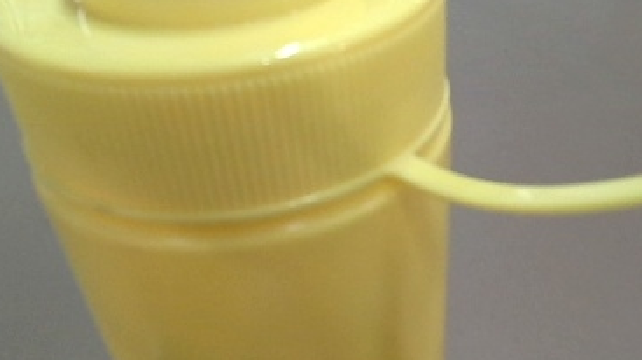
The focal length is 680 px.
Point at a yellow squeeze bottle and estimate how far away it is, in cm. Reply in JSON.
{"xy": [221, 56], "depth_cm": 7.3}
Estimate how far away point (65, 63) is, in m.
0.07
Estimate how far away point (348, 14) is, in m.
0.08
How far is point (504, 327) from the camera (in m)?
0.25
